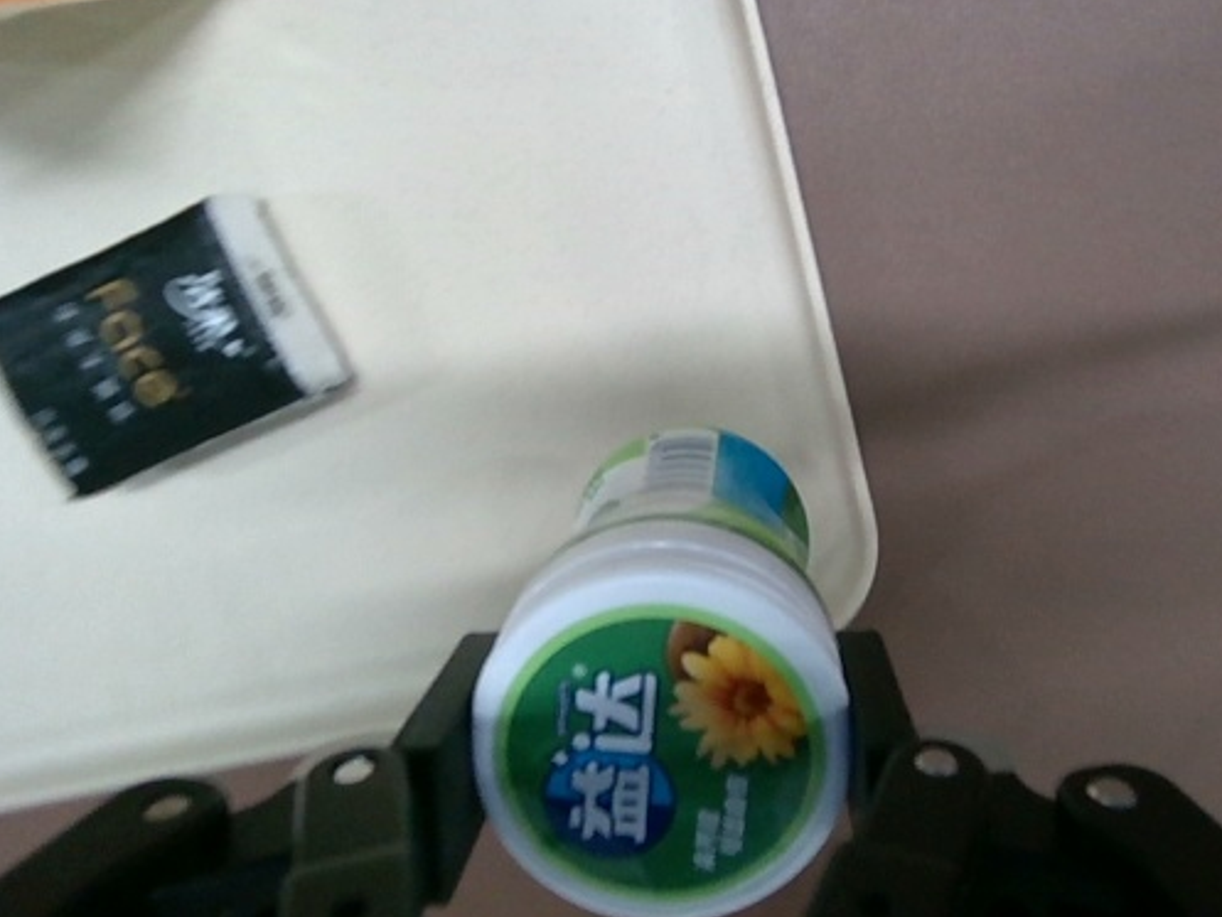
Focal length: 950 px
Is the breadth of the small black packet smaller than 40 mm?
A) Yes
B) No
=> B)
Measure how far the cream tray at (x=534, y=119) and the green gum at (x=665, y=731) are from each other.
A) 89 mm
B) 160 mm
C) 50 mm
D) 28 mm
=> B)
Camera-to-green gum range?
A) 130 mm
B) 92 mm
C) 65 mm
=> A)
